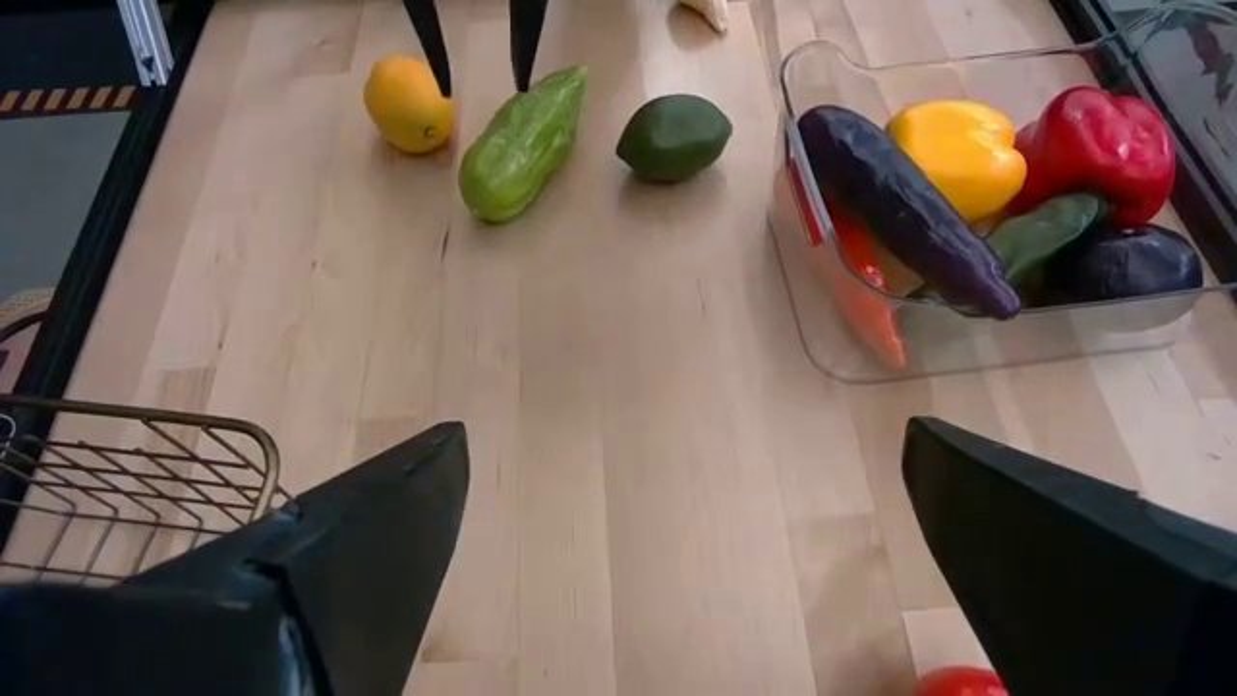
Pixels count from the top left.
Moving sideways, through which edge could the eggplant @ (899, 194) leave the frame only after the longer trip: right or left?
left
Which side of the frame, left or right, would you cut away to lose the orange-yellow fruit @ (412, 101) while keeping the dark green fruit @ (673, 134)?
left
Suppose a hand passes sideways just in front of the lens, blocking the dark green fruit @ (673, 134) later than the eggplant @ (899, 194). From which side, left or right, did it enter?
right
